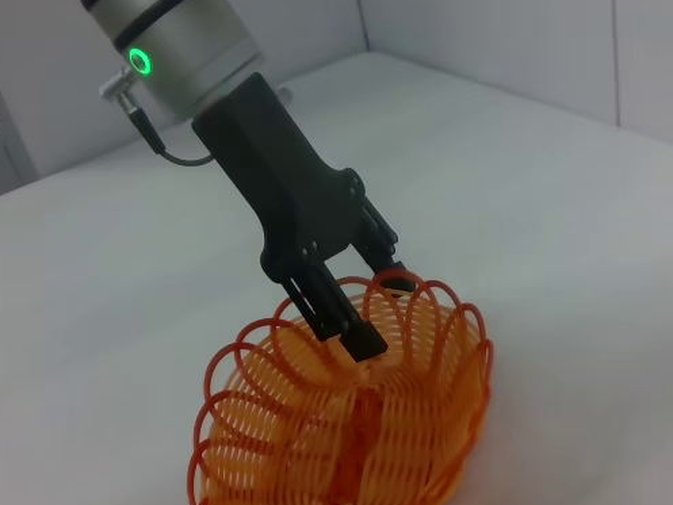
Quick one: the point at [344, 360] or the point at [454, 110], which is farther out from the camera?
the point at [454, 110]

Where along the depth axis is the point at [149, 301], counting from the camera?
570 mm

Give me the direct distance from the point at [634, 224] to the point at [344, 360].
210 mm

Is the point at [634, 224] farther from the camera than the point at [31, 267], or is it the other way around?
the point at [31, 267]

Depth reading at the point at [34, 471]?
436 mm

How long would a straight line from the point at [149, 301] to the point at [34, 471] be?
161 mm

